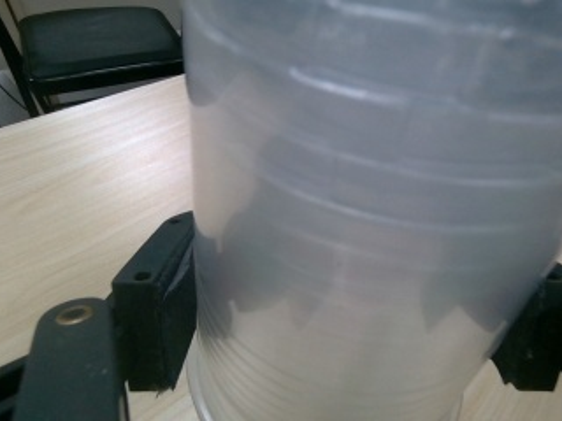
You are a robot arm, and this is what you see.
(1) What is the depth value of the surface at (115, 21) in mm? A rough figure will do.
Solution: About 1054 mm from the camera.
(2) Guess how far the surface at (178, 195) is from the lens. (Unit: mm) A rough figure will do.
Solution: I'd say 274 mm.
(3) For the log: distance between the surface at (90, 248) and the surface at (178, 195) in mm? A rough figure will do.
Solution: About 67 mm.
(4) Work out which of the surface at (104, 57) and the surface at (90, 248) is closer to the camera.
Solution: The surface at (90, 248) sits closer.
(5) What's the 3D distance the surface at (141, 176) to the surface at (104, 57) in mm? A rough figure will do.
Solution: Approximately 783 mm.
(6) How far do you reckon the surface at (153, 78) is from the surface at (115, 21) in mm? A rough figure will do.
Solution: Straight line: 236 mm.
